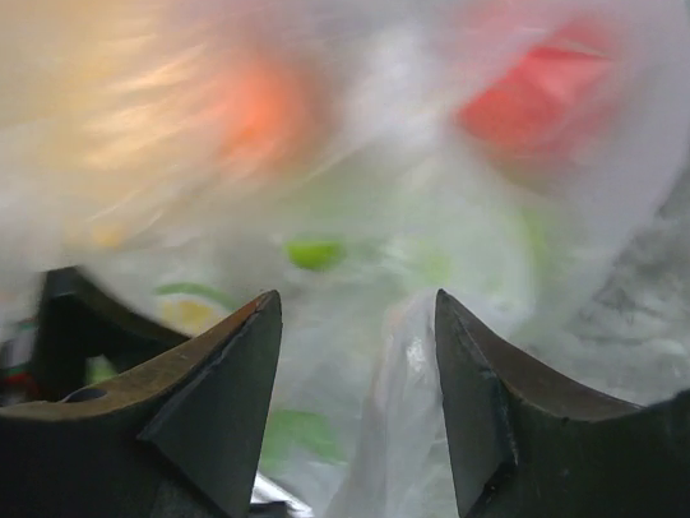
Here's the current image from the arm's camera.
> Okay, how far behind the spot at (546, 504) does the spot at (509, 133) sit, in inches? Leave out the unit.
8.5
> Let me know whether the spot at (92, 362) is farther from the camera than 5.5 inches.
yes
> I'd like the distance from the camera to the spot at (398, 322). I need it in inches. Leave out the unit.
12.2
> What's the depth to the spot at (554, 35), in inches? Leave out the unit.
10.2
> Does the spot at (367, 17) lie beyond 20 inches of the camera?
no
